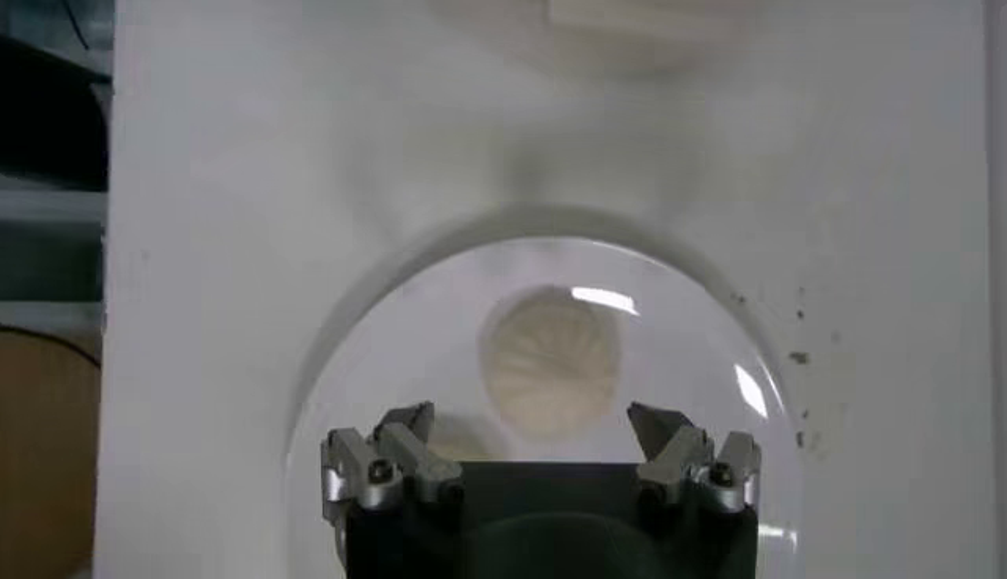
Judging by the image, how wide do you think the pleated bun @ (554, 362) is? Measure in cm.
Roughly 9.0cm
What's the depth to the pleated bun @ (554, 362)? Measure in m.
Roughly 0.328m
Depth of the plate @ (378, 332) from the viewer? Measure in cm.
Roughly 30.1cm
